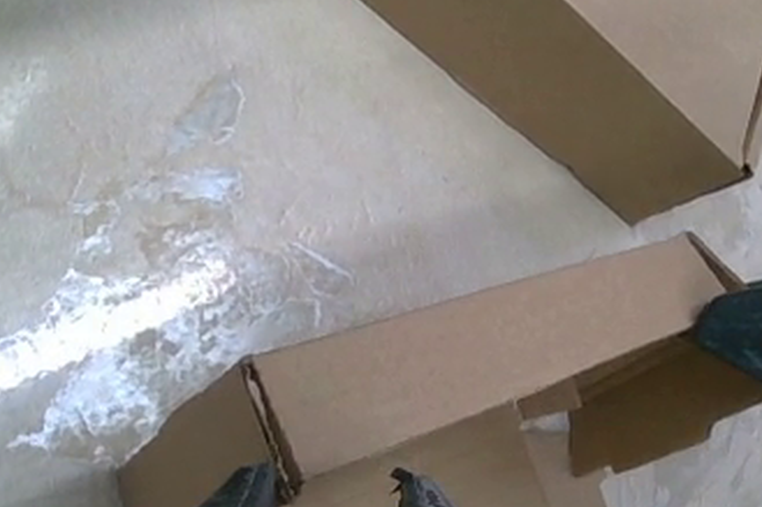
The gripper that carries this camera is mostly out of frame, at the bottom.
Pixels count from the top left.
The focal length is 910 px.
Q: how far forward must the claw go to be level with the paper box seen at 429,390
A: About 2.3 cm.
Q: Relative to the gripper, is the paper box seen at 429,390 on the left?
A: No.
